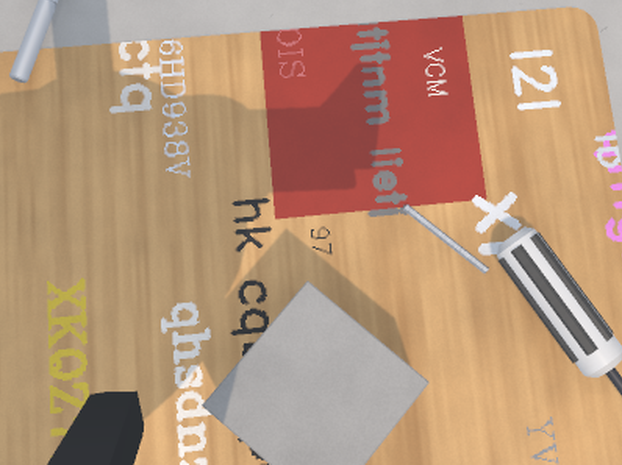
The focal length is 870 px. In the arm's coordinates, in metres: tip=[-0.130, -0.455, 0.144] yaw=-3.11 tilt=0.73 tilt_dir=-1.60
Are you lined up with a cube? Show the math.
Cube: pixel (316, 387)
Going straight down, the gripper lands at: (361, 391)
Error right in the picture ~ -0.015 m
Error up in the picture ~ 0.001 m
Picture right, in the arm's axes = (cos(yaw), sin(yaw)) = (cos(-3.11), sin(-3.11)) = (-1.000, -0.032)
Picture up, in the arm's axes = (-sin(yaw), cos(yaw)) = (0.032, -1.000)
Move = error right * picture right + error up * picture up = -0.015 * (-1.000, -0.032) + 0.001 * (0.032, -1.000) = (0.015, -0.001) m
Goal = tip + move = (-0.130, -0.455) + (0.015, -0.001) = (-0.115, -0.456) m
Length of the move = sqrt(0.015**2 + (-0.001)**2) = 0.015 m
Lined up (within 0.02 m)? 0.015 < 0.02, so yes
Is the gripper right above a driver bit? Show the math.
Driver bit: pixel (446, 239)
Going straight down, the gripper lands at: (361, 391)
Error right in the picture ~ 0.039 m
Error up in the picture ~ 0.062 m
Picture right, in the arm's axes = (cos(yaw), sin(yaw)) = (cos(-3.11), sin(-3.11)) = (-1.000, -0.032)
Picture up, in the arm's axes = (-sin(yaw), cos(yaw)) = (0.032, -1.000)
Move = error right * picture right + error up * picture up = 0.039 * (-1.000, -0.032) + 0.062 * (0.032, -1.000) = (-0.037, -0.063) m
Goal = tip + move = (-0.130, -0.455) + (-0.037, -0.063) = (-0.167, -0.518) m
Length of the move = sqrt((-0.037)**2 + (-0.063)**2) = 0.073 m
Lined up (within 0.02 m)? 0.073 >= 0.02, so no
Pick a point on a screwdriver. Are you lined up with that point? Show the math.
Screwdriver: pixel (563, 308)
Going straight down, the gripper lands at: (361, 391)
Error right in the picture ~ 0.083 m
Error up in the picture ~ 0.030 m
Picture right, in the arm's axes = (cos(yaw), sin(yaw)) = (cos(-3.11), sin(-3.11)) = (-1.000, -0.032)
Picture up, in the arm's axes = (-sin(yaw), cos(yaw)) = (0.032, -1.000)
Move = error right * picture right + error up * picture up = 0.083 * (-1.000, -0.032) + 0.030 * (0.032, -1.000) = (-0.082, -0.033) m
Goal = tip + move = (-0.130, -0.455) + (-0.082, -0.033) = (-0.212, -0.488) m
Length of the move = sqrt((-0.082)**2 + (-0.033)**2) = 0.088 m
Lined up (within 0.02 m)? 0.088 >= 0.02, so no
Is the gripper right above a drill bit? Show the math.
Drill bit: pixel (47, 0)
Going straight down, the gripper lands at: (361, 391)
Error right in the picture ~ -0.133 m
Error up in the picture ~ 0.169 m
Picture right, in the arm's axes = (cos(yaw), sin(yaw)) = (cos(-3.11), sin(-3.11)) = (-1.000, -0.032)
Picture up, in the arm's axes = (-sin(yaw), cos(yaw)) = (0.032, -1.000)
Move = error right * picture right + error up * picture up = -0.133 * (-1.000, -0.032) + 0.169 * (0.032, -1.000) = (0.138, -0.165) m
Goal = tip + move = (-0.130, -0.455) + (0.138, -0.165) = (0.008, -0.620) m
Length of the move = sqrt(0.138**2 + (-0.165)**2) = 0.215 m
Lined up (within 0.02 m)? 0.215 >= 0.02, so no
